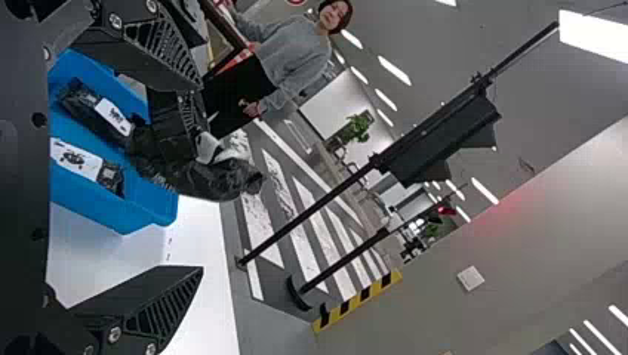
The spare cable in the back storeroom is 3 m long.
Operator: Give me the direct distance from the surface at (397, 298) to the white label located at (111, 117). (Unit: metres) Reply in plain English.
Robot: The 3D distance between the surface at (397, 298) and the white label located at (111, 117) comes to 2.13m.
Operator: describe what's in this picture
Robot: A tilted indoor view shows black gripper jaws beside a blue bin of packets, with a person in a grey top standing near a striped floor in the background.
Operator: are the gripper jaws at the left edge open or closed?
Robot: The jaws are open.
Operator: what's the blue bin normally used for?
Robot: holding or storing items
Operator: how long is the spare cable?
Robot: 3 m
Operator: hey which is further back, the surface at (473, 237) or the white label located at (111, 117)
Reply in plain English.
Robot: Given the surface at (473, 237) and the white label located at (111, 117), the farther one from the lens is the surface at (473, 237).
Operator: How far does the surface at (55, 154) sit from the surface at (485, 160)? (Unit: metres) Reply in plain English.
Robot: The surface at (485, 160) and the surface at (55, 154) are 6.07m apart.
